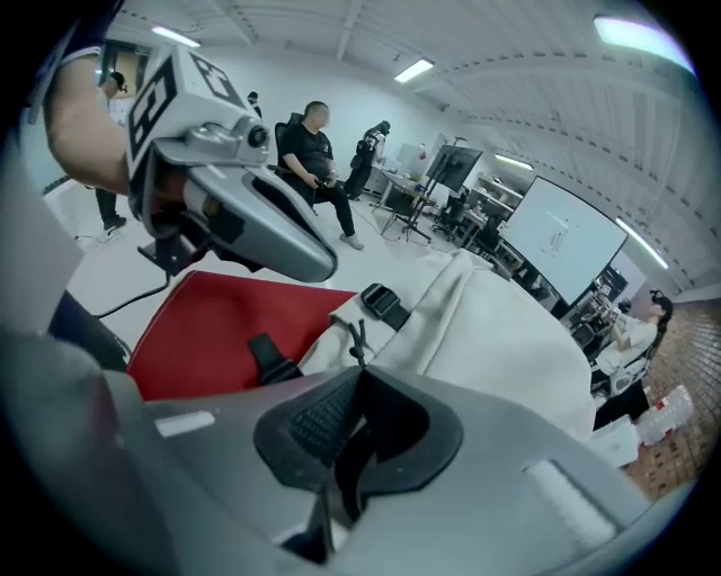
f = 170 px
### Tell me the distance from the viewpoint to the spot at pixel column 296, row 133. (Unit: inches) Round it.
46in

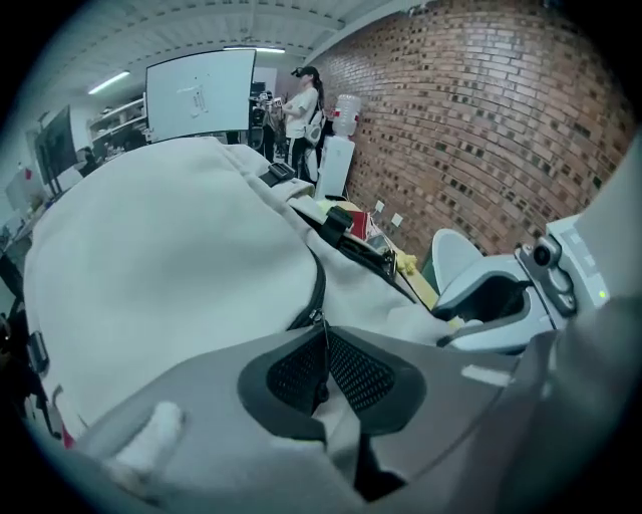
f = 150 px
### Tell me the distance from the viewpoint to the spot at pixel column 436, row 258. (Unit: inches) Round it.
17in

